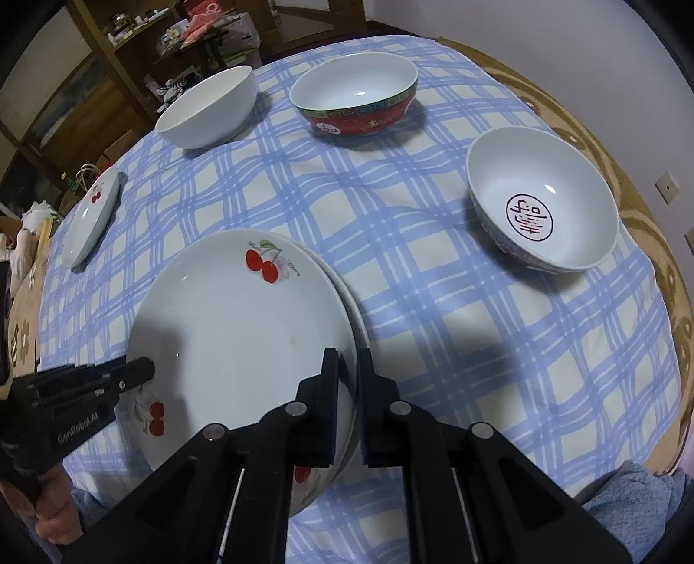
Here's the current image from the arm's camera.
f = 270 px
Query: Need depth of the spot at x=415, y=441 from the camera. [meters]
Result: approx. 0.063 meters
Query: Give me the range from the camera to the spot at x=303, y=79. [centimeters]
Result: approx. 19.5 centimeters
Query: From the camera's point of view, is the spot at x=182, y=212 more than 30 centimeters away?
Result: no
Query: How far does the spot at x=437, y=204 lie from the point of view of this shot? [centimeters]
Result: approx. 18.4 centimeters
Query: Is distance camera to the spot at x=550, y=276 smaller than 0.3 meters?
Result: yes
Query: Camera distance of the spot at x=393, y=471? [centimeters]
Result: approx. 13.3 centimeters
